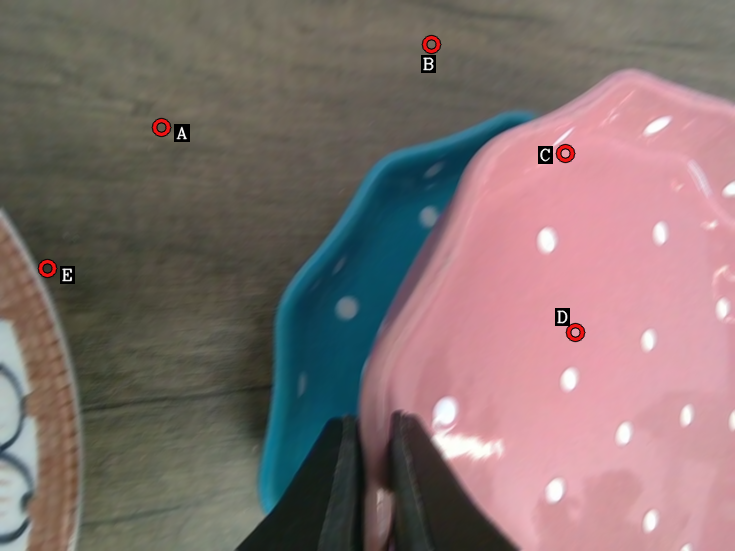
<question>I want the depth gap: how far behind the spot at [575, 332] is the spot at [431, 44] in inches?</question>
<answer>~1.7 inches.</answer>
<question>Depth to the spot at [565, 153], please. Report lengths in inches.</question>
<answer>~4.9 inches.</answer>
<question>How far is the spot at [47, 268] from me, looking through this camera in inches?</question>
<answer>~4.8 inches.</answer>
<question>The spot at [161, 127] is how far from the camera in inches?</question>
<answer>~5.3 inches.</answer>
